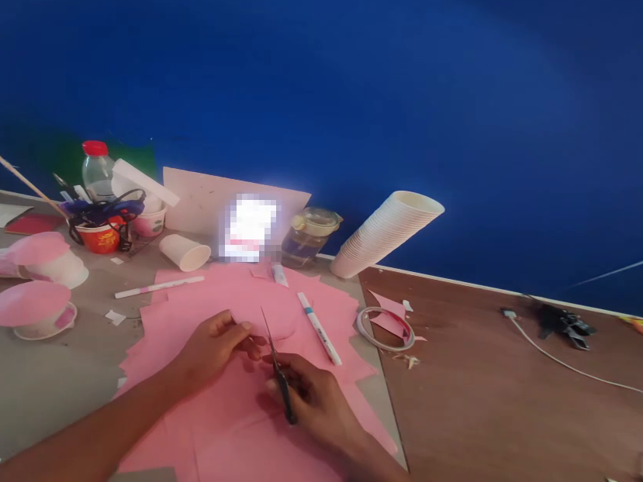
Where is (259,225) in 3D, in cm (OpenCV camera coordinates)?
(-10.7, -3.7, 43.3)

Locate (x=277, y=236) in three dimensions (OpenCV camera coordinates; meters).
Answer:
(-0.077, -0.011, 0.446)

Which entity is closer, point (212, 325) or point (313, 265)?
point (212, 325)

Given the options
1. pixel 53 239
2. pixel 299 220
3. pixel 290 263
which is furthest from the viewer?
pixel 290 263

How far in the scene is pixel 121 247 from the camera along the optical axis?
1.192 feet

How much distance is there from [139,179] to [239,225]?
19.6 cm

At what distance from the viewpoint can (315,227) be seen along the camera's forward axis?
413 millimetres

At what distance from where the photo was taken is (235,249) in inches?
16.76

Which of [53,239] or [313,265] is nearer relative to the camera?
[53,239]

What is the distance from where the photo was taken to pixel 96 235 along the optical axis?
31.0 centimetres

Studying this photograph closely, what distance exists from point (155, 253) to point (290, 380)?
333mm

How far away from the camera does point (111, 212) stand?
0.286m

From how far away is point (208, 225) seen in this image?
459 mm

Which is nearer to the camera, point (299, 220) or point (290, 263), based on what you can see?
point (299, 220)

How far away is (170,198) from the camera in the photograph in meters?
0.387

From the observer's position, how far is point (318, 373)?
11.44 inches

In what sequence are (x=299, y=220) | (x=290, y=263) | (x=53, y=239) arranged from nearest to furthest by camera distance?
(x=53, y=239) < (x=299, y=220) < (x=290, y=263)

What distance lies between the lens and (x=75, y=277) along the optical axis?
283 mm

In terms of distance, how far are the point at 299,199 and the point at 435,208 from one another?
18.6 centimetres

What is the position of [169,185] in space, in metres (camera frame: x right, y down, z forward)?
(-0.268, -0.134, 0.386)

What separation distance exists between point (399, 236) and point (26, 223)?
674mm

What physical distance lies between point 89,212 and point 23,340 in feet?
0.771

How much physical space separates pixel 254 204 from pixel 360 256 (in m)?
0.218
